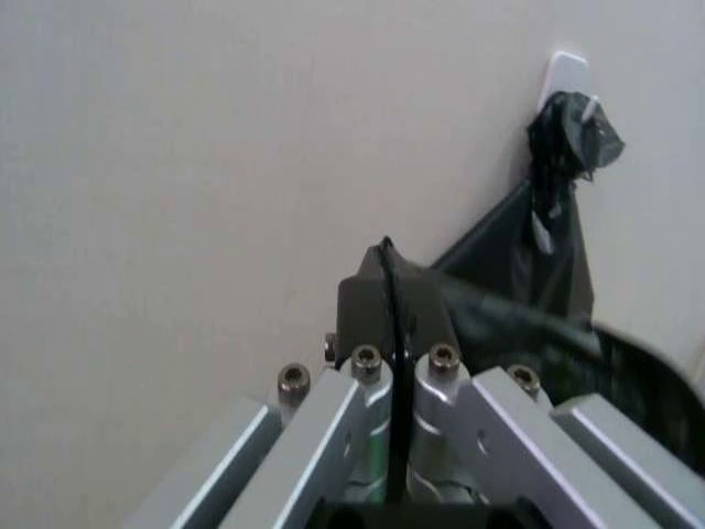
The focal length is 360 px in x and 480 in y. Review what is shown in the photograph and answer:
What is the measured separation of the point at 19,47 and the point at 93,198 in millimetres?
72

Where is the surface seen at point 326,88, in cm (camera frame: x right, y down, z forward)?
(-1.8, -10.3, 28.1)

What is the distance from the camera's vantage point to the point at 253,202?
0.28 metres

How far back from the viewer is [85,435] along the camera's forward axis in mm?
287

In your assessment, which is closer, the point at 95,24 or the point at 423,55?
the point at 95,24

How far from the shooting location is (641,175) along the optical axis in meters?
0.45

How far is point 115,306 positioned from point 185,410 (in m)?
0.09

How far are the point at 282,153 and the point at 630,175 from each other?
0.44 m

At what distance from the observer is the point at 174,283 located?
280 mm

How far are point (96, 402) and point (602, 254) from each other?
57.2 centimetres

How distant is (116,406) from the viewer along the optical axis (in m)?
0.29

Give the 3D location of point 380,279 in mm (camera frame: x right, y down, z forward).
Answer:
(10, 4, 121)

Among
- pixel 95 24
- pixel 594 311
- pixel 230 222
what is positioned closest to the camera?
pixel 95 24

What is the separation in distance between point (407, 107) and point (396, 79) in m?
0.02

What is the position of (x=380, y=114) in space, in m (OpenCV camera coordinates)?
(0.026, -0.095, 0.304)

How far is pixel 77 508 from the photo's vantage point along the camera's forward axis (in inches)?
11.88

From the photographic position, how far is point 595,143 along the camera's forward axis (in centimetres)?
33.4

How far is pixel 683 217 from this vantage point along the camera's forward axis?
0.51 metres

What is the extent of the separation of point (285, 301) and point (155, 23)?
0.18m

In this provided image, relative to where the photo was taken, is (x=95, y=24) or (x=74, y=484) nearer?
(x=95, y=24)

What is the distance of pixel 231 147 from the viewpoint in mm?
267

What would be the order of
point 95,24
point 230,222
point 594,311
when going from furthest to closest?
point 594,311 > point 230,222 > point 95,24

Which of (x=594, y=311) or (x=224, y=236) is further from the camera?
(x=594, y=311)
